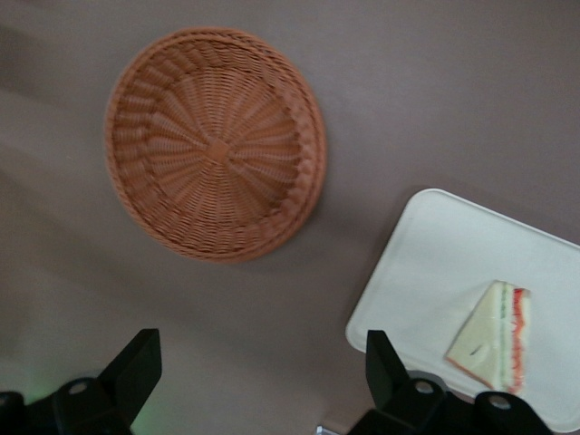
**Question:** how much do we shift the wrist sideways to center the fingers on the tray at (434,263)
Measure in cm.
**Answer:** right: 21.5 centimetres

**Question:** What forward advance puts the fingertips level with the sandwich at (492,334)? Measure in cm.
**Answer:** 28.1 centimetres

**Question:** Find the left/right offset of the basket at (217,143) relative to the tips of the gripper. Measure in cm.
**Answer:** left: 8.9 centimetres

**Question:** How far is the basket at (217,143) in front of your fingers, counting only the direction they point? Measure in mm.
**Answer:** 339 millimetres

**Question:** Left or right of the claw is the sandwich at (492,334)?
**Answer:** right

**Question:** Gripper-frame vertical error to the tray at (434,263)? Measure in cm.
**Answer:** down: 6.0 centimetres

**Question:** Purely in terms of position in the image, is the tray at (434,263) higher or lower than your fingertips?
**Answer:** higher

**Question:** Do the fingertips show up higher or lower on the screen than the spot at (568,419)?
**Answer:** higher

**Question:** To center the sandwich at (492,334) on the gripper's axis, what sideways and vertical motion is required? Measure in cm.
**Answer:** right: 28.1 centimetres, down: 14.7 centimetres

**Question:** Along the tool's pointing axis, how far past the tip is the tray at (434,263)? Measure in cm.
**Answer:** 32.5 centimetres

